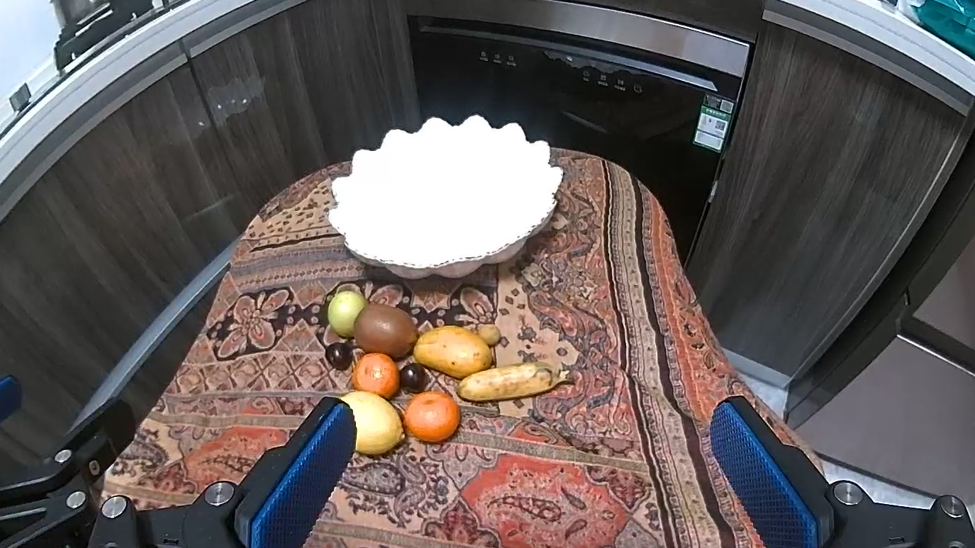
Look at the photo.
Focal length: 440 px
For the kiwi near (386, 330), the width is 1.7 inches.
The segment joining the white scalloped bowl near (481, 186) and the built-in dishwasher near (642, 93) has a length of 10.7 inches.
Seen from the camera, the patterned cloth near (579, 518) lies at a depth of 12.1 inches.
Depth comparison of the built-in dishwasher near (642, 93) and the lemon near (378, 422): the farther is the built-in dishwasher.
